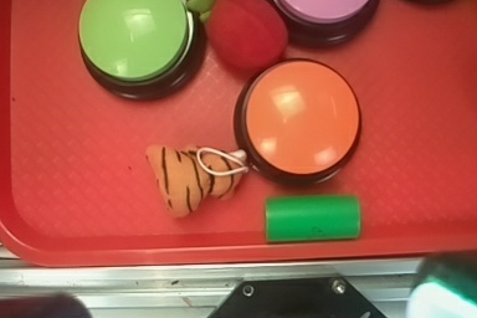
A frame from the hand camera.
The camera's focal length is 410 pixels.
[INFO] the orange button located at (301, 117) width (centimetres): 8.1
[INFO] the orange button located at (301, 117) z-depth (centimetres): 25.8
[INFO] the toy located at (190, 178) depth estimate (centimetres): 25.0
